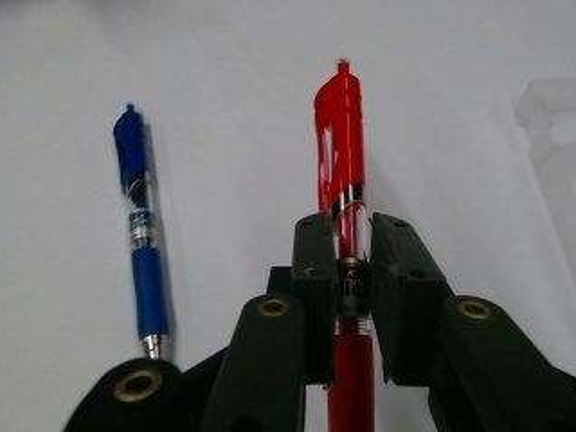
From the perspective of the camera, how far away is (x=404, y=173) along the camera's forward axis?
0.627ft

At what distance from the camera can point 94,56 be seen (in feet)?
0.847

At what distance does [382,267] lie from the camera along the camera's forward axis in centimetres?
7.9

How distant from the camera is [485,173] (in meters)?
0.187

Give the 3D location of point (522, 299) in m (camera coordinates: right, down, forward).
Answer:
(0.097, 0.035, 0.155)

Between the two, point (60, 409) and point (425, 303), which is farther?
point (60, 409)

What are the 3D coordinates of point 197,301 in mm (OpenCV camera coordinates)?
(-38, 36, 168)

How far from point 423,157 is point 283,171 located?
7.2 centimetres

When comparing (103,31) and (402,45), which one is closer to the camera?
(402,45)

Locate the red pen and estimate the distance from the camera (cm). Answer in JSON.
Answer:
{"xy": [341, 125], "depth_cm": 10.1}

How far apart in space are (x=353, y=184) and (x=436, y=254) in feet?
0.308

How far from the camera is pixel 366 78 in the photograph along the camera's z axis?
227 millimetres

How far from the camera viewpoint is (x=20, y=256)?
0.188 meters

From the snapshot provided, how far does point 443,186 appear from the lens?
7.30 inches

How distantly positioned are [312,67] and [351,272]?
18.1 centimetres

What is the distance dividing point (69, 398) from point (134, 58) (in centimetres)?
19.8

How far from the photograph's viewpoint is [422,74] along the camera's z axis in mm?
225

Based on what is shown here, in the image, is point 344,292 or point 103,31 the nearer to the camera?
point 344,292
